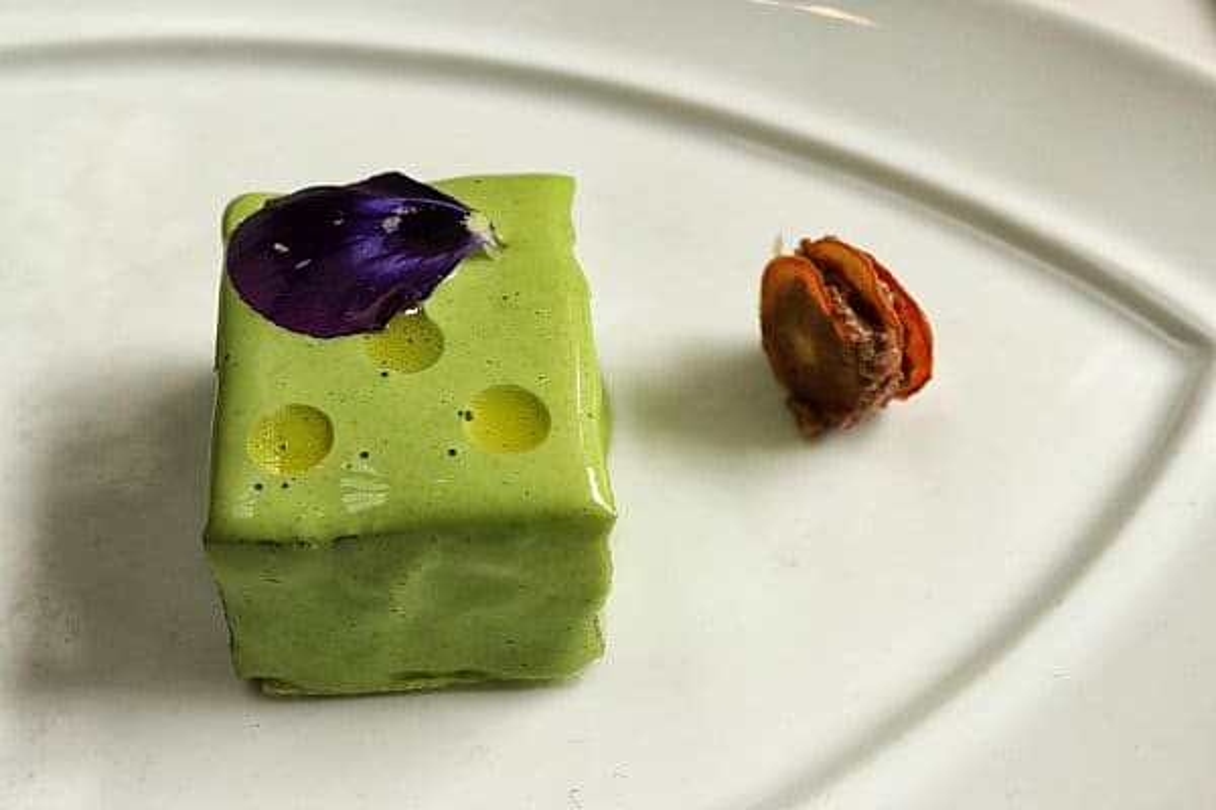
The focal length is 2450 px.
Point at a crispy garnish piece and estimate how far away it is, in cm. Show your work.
Position in the image: (842, 335)
Opposite edges: (799, 244), (878, 410)
Size in the image = √((878 − 799)² + (410 − 244)²) = 184 px
Physical size ≈ 2.2 cm
Depth = focal length × physical size ÷ size in the image = 2450 × 2.2 ÷ 184 = 29.3 cm
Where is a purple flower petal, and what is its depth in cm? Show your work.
Position in the image: (349, 254)
Opposite edges: (230, 278), (487, 233)
Size in the image = √((487 − 230)² + (278 − 233)²) = 261 px
Physical size ≈ 2.9 cm
Depth = focal length × physical size ÷ size in the image = 2450 × 2.9 ÷ 261 = 27.2 cm
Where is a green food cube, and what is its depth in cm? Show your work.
Position in the image: (420, 474)
Opposite edges: (311, 693), (562, 179)
Size in the image = √((562 − 311)² + (693 − 179)²) = 572 px
Physical size ≈ 6.2 cm
Depth = focal length × physical size ÷ size in the image = 2450 × 6.2 ÷ 572 = 26.6 cm
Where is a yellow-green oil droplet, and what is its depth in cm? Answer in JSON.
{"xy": [507, 420], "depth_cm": 26.4}
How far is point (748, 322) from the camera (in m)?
0.313
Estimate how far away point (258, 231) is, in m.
0.280
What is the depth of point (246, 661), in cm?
27.1
